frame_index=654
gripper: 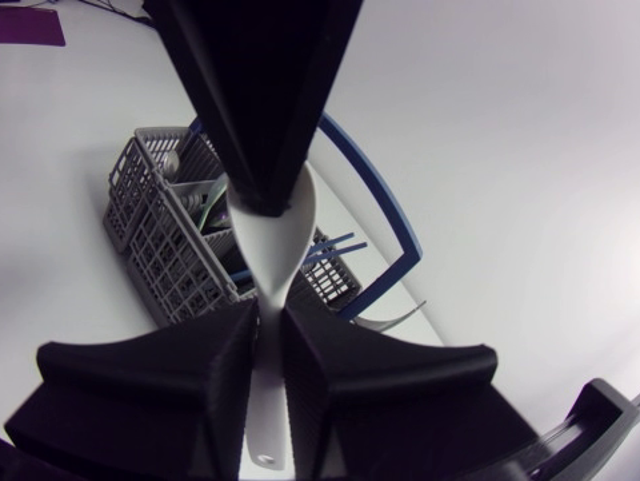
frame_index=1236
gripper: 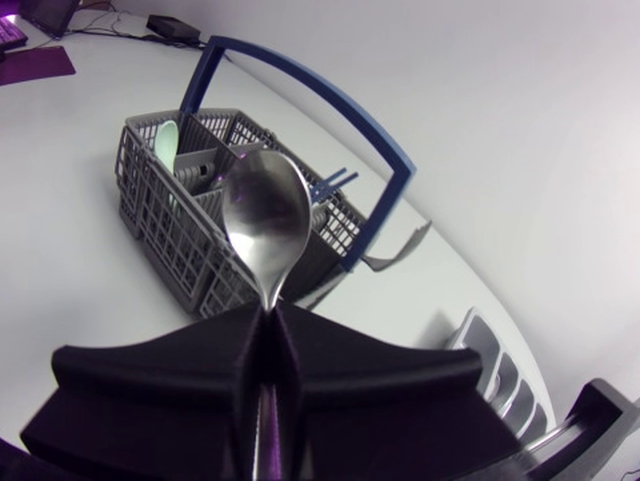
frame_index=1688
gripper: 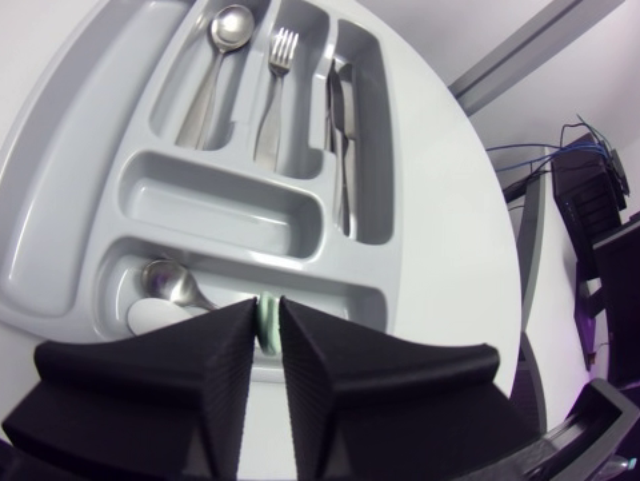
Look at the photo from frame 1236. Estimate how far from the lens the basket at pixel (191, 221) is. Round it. ~20 centimeters
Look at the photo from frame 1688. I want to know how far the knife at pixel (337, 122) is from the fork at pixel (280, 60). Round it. ~9 centimeters
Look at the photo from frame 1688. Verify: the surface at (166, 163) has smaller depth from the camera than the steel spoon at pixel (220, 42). yep
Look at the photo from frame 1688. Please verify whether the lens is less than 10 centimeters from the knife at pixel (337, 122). nope
